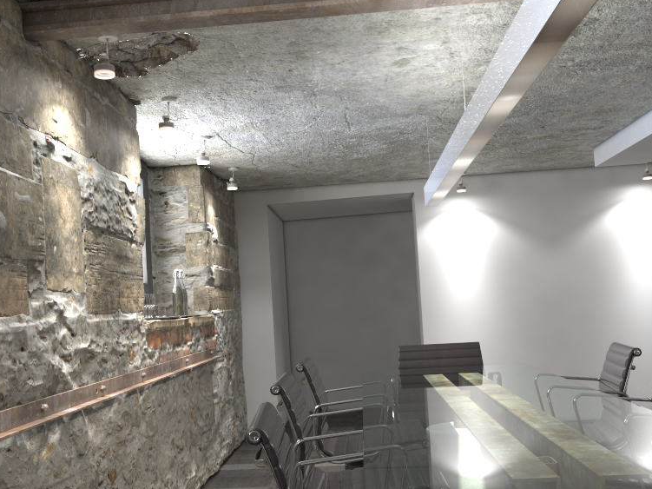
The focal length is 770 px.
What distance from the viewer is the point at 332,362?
26.3 ft

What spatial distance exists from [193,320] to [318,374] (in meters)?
1.12

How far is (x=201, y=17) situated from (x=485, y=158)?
3.80 m

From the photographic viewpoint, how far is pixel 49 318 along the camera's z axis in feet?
8.34

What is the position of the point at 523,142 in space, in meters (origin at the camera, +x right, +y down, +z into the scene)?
(1.37, -0.71, 5.43)

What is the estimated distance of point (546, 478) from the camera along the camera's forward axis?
1.61 m

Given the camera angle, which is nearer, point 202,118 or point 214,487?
point 202,118

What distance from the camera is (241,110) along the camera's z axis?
410cm

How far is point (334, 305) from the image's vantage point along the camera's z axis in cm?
806

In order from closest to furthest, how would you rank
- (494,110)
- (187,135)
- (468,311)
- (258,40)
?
(494,110)
(258,40)
(187,135)
(468,311)

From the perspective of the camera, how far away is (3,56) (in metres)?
2.38

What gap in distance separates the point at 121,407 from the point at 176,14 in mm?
1672

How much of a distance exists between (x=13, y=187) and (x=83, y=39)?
31.8 inches

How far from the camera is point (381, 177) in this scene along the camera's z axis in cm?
656

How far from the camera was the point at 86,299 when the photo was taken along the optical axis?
295 cm

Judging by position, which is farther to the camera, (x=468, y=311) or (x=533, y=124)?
(x=468, y=311)

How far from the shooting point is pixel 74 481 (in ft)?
8.81

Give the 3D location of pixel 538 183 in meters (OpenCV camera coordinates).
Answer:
(1.82, -0.52, 6.70)

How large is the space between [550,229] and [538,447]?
4969 millimetres

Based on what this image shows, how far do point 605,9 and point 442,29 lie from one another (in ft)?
1.99

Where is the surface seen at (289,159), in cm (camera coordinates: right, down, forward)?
(-26, -61, 551)

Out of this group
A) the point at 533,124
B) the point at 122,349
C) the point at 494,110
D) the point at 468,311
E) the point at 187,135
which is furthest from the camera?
the point at 468,311

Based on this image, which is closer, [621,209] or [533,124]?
[533,124]
